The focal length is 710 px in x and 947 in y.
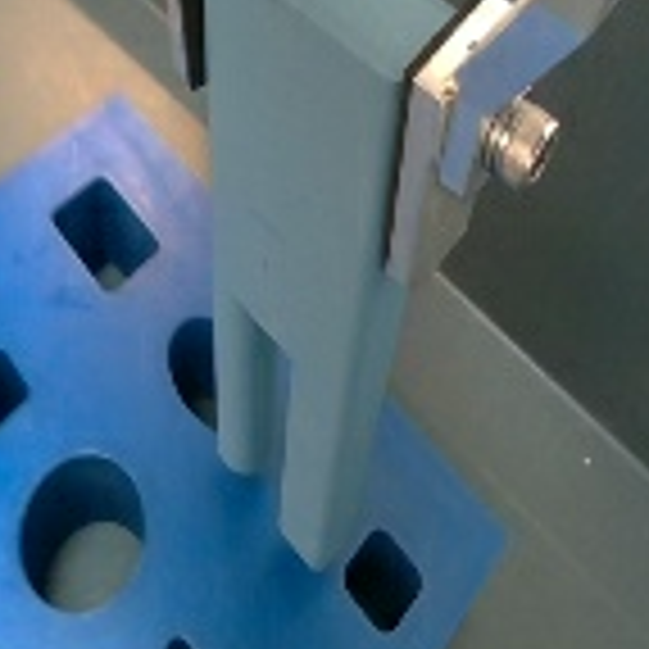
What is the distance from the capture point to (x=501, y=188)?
1.117ft

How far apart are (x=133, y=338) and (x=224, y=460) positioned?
6.4cm

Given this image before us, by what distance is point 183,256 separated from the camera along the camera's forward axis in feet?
0.975

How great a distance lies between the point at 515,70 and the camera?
0.331 ft

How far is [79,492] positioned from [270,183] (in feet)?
0.555

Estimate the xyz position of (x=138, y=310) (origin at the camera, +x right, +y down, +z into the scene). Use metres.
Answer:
(-0.076, -0.004, 0.283)

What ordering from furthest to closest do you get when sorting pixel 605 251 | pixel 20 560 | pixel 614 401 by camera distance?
1. pixel 614 401
2. pixel 605 251
3. pixel 20 560

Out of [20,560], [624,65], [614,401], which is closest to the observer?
[20,560]

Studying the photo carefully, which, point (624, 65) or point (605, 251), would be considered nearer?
point (624, 65)

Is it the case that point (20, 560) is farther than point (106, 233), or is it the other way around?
point (106, 233)

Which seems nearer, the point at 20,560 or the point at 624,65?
the point at 20,560

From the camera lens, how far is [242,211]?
0.503ft

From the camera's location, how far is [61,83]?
0.397 meters

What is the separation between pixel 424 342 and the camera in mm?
358

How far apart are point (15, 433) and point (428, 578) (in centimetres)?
15.5

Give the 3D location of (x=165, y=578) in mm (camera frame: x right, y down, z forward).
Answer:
(-55, 65, 242)

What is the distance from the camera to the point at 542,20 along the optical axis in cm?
9.6

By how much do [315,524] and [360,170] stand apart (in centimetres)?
10.1

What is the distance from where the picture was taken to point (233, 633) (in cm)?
23.8

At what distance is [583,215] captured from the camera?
0.323 metres

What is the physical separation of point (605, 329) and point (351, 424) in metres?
0.207

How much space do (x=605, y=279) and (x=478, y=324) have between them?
65mm

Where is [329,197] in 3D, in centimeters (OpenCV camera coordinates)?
(0.1, -1.8, 13.1)
